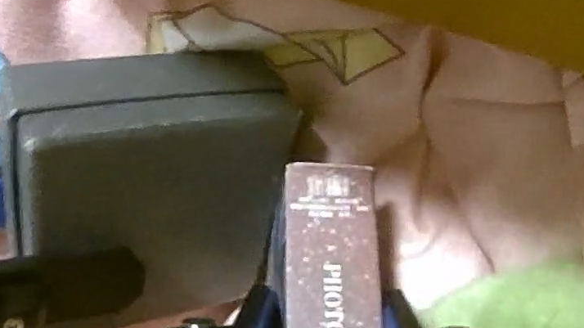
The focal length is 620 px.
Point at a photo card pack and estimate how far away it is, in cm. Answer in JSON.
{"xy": [335, 312], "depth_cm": 11.3}
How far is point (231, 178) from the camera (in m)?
0.136
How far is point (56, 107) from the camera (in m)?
0.110
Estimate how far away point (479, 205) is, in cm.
15.3
